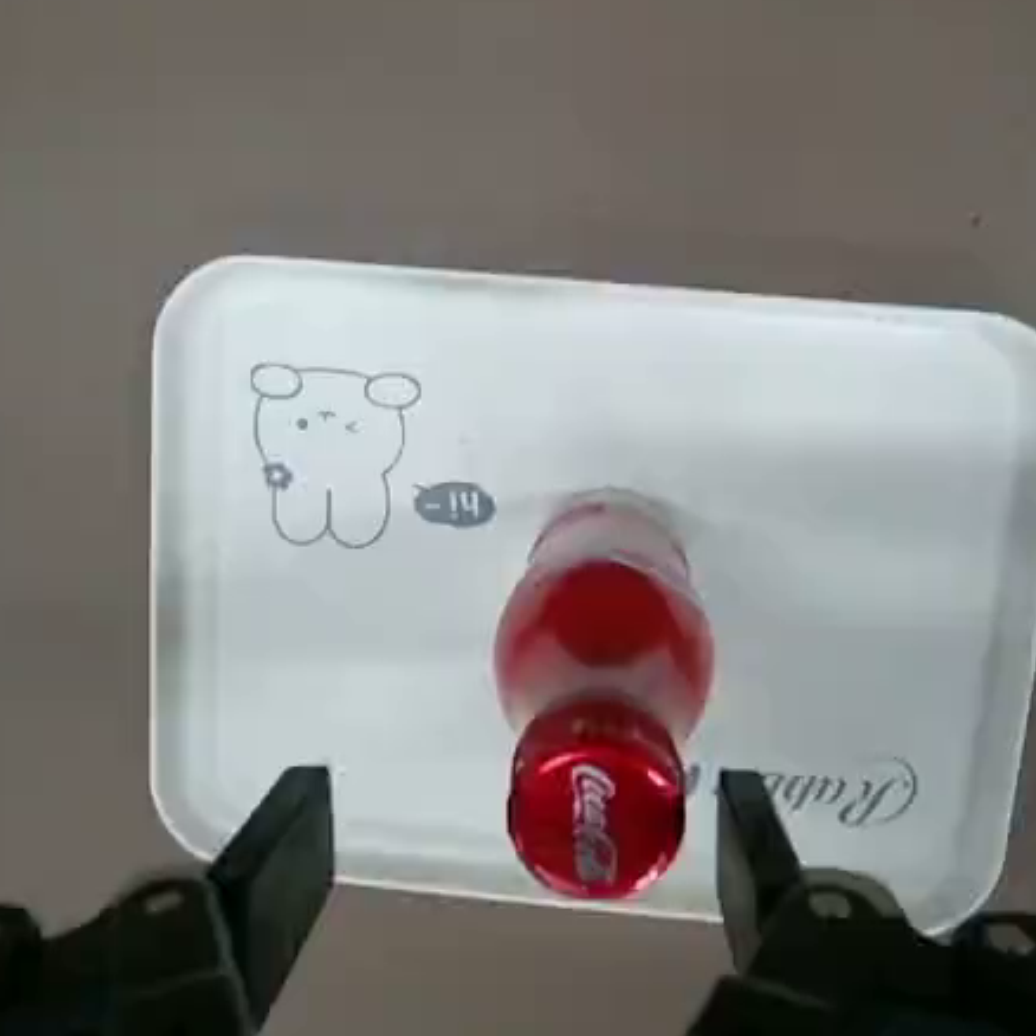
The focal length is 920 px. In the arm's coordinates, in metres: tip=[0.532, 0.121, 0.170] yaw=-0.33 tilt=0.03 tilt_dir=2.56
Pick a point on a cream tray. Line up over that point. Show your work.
Cream tray: pixel (857, 445)
Spot straight below the gripper: (527, 802)
Error right in the picture ~ 0.096 m
Error up in the picture ~ 0.051 m
Picture right, in the arm's axes = (cos(yaw), sin(yaw)) = (cos(-0.33), sin(-0.33)) = (0.946, -0.324)
Picture up, in the arm's axes = (-sin(yaw), cos(yaw)) = (0.324, 0.946)
Move = error right * picture right + error up * picture up = 0.096 * (0.946, -0.324) + 0.051 * (0.324, 0.946) = (0.107, 0.017) m
Target = tip + move = (0.532, 0.121) + (0.107, 0.017) = (0.639, 0.138) m
Length of the move = sqrt(0.107**2 + 0.017**2) = 0.108 m
Lined up before moving (within 0.02 m)? 0.108 >= 0.02, so no
